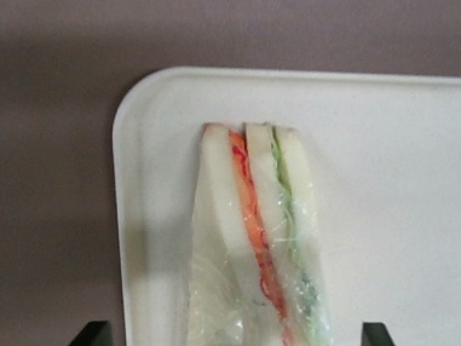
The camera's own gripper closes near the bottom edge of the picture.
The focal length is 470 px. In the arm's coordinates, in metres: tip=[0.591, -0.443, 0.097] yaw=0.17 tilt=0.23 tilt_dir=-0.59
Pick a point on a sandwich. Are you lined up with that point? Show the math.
Sandwich: pixel (266, 303)
Going straight down, the gripper lands at: (229, 271)
Offset right in the picture ≈ 0.014 m
Offset up in the picture ≈ -0.009 m
Picture right, in the arm's axes = (cos(yaw), sin(yaw)) = (cos(0.17), sin(0.17)) = (0.986, 0.169)
Picture up, in the arm's axes = (-sin(yaw), cos(yaw)) = (-0.169, 0.986)
Move = offset right × picture right + offset up × picture up = 0.014 × (0.986, 0.169) + (-0.009) × (-0.169, 0.986) = (0.015, -0.007) m
New position = tip + move = (0.591, -0.443) + (0.015, -0.007) = (0.606, -0.450) m
Length of the move = √(0.015² + (-0.007)²) = 0.017 m
Lined up (within 0.02 m)? 0.017 < 0.02, so yes
